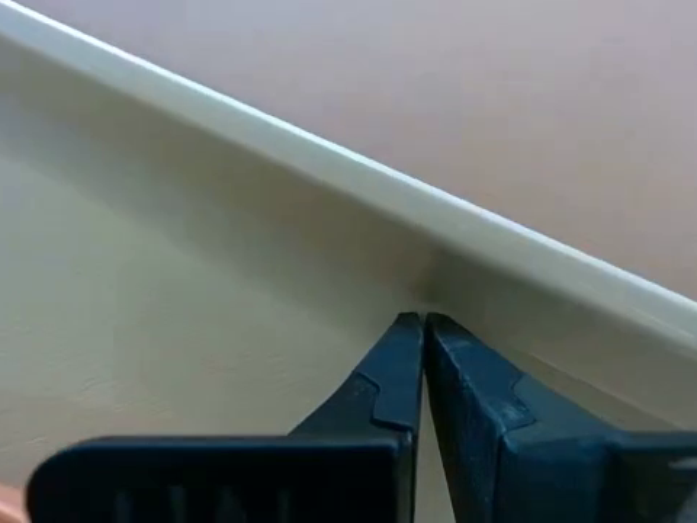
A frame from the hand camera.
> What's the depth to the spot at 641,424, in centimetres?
10.2
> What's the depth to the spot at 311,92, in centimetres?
11.7
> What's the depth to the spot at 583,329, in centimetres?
10.0
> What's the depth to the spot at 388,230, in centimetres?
10.9
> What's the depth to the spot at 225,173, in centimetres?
12.0
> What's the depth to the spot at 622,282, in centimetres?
9.7
